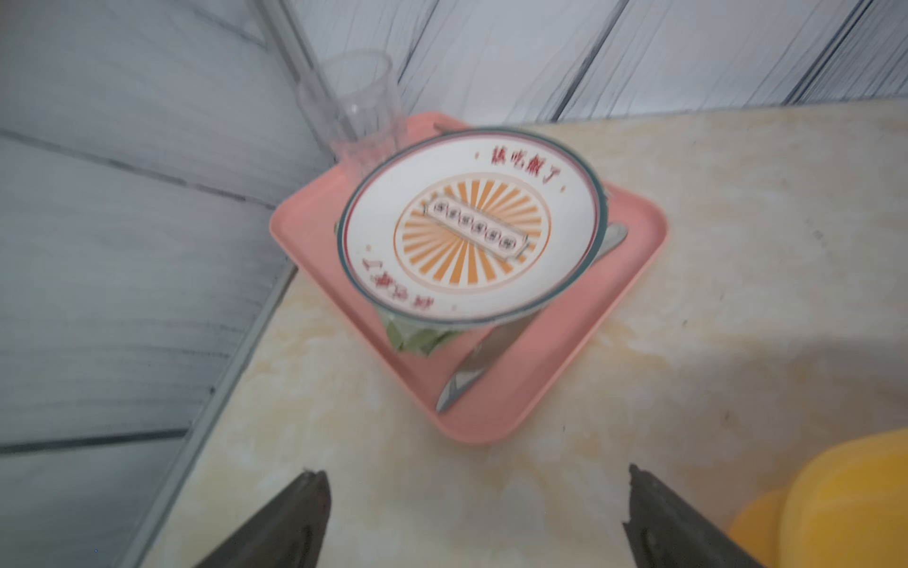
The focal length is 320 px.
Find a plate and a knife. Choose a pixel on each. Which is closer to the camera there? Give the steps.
Plate: at (471, 229), depth ≈ 24.0 cm
Knife: at (499, 340), depth ≈ 20.6 cm
Depths: 20.6 < 24.0
Answer: knife
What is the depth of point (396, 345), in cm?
19.6
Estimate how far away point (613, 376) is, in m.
0.19
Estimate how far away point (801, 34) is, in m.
0.29
